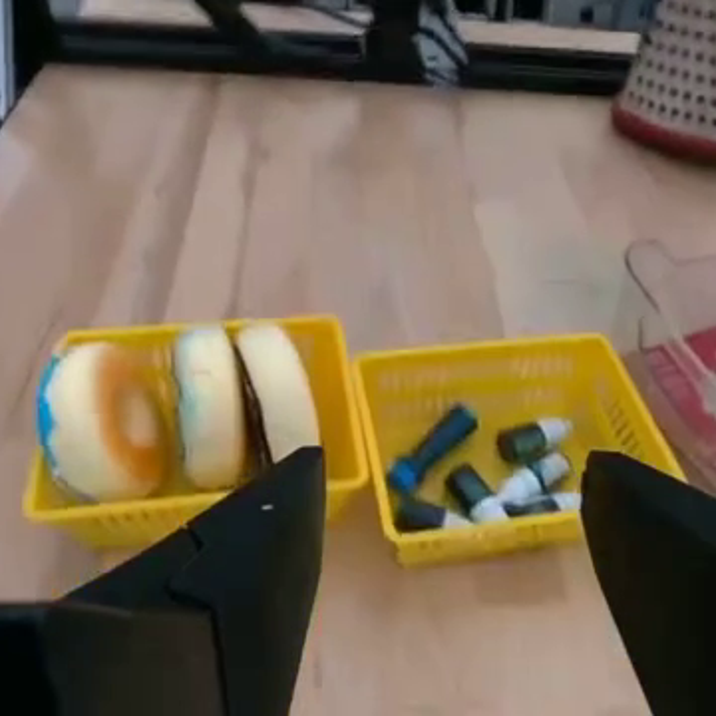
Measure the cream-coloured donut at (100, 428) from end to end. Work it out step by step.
Real size ≈ 7.6 cm
Opposite edges: (77, 346), (120, 497)
Size in pixels = √((120 - 77)² + (497 - 346)²) = 157 px
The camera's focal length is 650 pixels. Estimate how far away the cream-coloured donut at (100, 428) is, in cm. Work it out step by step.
Depth = focal length · real size / size in pixels = 650 · 7.6 / 157 = 31.5 cm
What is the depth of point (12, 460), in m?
0.36
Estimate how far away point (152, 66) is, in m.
0.66
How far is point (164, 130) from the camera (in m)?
0.59
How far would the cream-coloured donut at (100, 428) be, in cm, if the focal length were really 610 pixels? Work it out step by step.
Depth = focal length · real size / size in pixels = 610 · 7.6 / 157 = 29.5 cm
